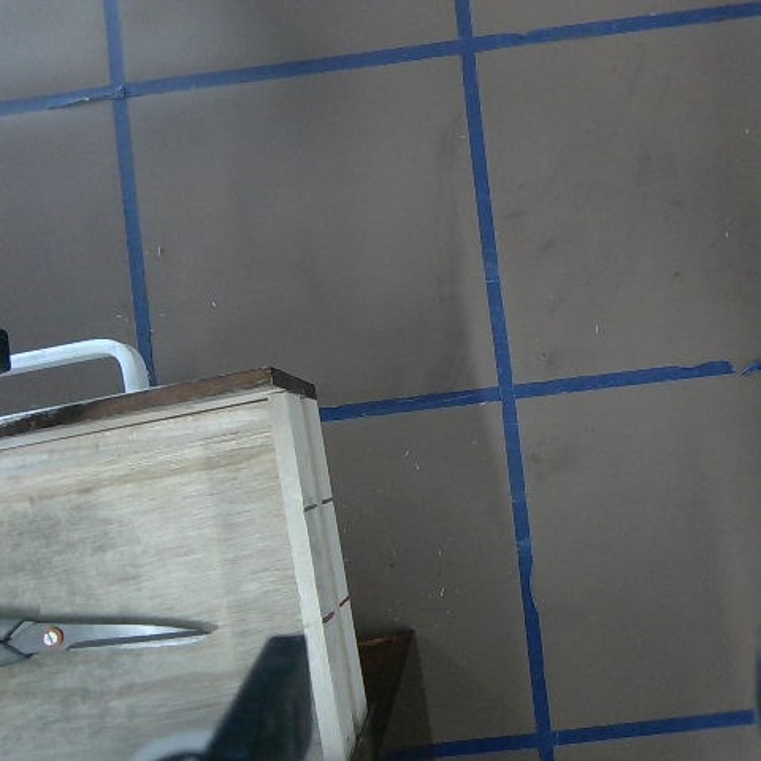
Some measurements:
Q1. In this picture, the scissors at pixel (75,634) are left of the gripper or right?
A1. Left.

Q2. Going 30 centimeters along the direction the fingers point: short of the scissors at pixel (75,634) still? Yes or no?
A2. No.

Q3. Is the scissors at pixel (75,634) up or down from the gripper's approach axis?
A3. Down.

